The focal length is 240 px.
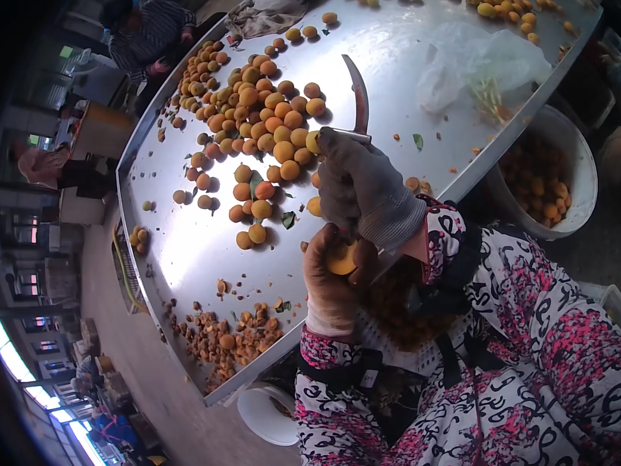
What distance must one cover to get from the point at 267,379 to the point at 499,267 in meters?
0.825

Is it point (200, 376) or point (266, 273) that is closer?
point (266, 273)

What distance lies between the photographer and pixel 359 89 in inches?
6.62

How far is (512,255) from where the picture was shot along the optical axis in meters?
0.170

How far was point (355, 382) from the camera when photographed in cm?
28.4

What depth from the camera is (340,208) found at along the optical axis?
219mm

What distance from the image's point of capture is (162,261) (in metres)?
0.637

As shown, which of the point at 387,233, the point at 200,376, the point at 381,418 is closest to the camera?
the point at 387,233

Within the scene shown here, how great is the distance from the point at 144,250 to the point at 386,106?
0.842 m

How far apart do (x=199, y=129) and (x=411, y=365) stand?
910mm

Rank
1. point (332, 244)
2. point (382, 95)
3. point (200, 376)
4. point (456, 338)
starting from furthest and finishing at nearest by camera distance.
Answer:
point (200, 376), point (456, 338), point (382, 95), point (332, 244)

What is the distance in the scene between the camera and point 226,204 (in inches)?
21.10

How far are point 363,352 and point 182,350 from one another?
577 millimetres

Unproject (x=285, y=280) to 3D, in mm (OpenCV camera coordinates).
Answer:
(-49, 88, 444)

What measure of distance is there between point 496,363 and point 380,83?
55.8cm

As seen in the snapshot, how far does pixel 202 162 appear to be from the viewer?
0.554 meters

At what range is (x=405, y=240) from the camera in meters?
0.201

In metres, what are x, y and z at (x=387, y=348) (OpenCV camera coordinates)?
(0.209, 0.327, 0.591)

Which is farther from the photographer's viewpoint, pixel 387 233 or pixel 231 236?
pixel 231 236

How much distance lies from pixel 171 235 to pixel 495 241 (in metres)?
0.729

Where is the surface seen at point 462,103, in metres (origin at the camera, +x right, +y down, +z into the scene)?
(0.261, -0.238, 0.316)

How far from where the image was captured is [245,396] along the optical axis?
2.233 ft

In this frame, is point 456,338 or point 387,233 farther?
point 456,338
